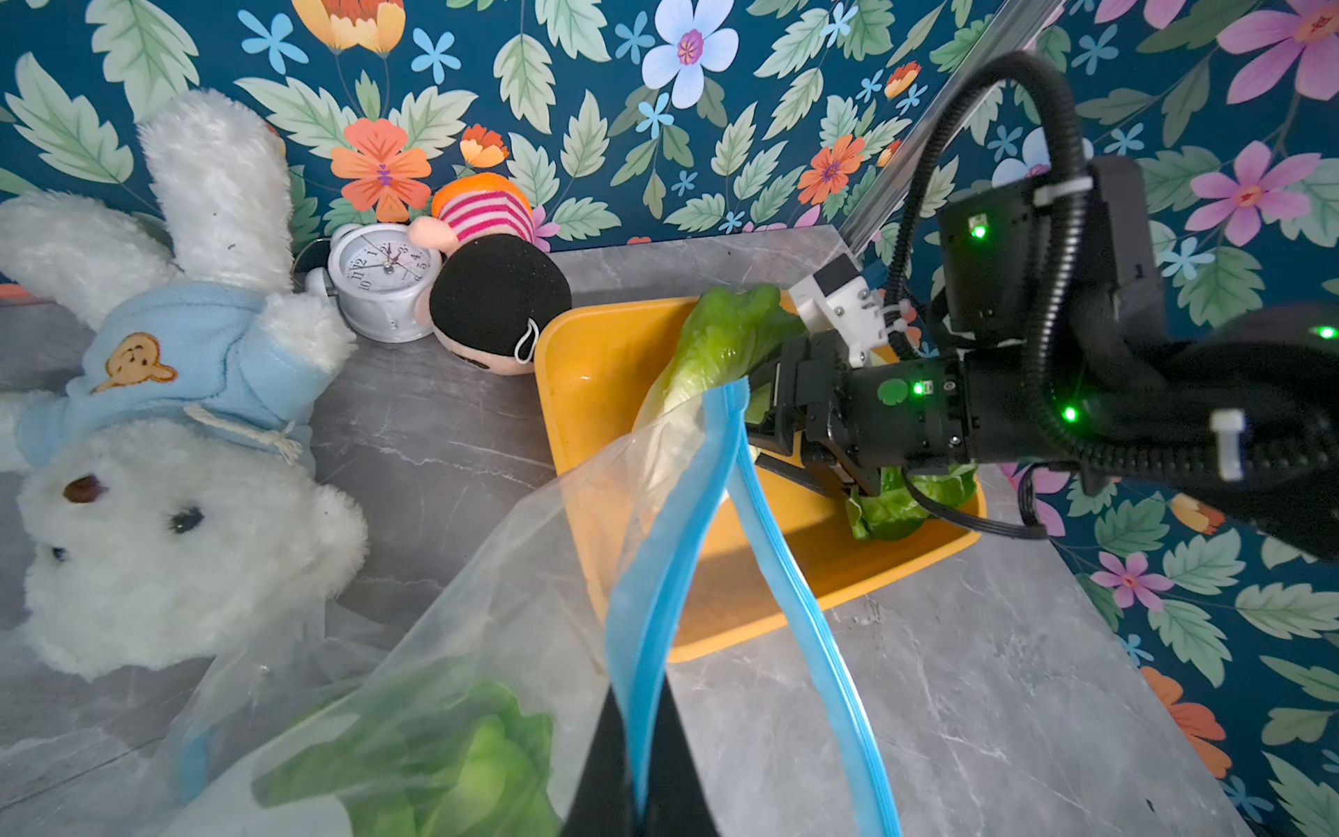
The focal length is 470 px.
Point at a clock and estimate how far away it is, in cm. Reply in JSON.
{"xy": [380, 279], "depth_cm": 35.8}
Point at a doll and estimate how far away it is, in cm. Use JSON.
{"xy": [497, 304], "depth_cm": 33.5}
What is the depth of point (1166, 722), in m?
0.439
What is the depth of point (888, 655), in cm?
39.0
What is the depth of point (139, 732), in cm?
24.8
